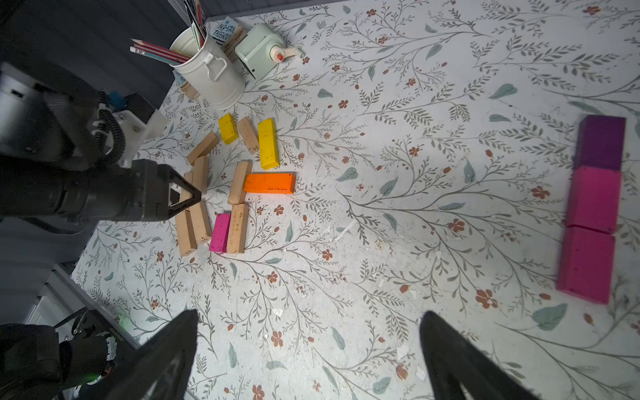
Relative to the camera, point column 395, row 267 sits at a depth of 28 cm.
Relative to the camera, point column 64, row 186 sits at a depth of 19 cm.
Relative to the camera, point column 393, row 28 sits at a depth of 40 cm.
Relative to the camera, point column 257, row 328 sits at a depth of 32 cm.
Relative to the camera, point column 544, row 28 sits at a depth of 30 cm.
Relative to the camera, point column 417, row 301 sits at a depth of 26 cm.
